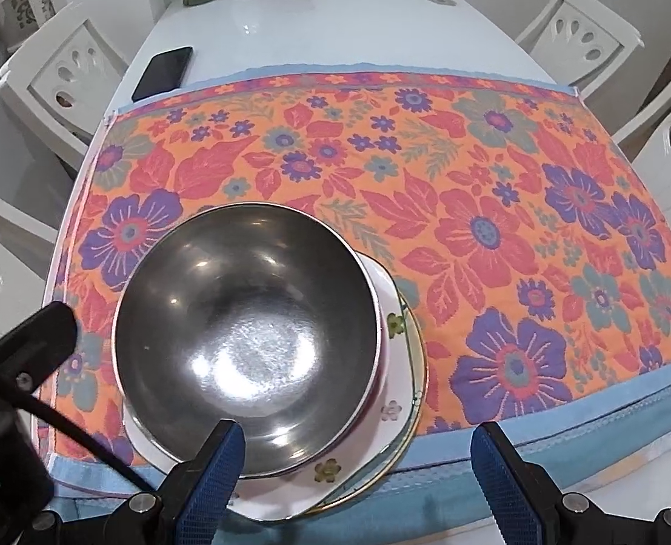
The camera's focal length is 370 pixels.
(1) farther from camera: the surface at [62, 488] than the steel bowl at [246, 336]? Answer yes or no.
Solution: yes
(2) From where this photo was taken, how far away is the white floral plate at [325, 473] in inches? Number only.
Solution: 7.4
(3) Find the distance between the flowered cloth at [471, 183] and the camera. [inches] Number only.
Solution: 14.6
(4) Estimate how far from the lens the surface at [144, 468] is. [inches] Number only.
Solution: 8.6
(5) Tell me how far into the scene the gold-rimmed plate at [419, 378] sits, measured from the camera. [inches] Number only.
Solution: 9.1
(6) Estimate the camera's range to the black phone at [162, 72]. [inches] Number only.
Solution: 19.8
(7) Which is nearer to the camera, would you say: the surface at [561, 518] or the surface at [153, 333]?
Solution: surface at [561, 518]
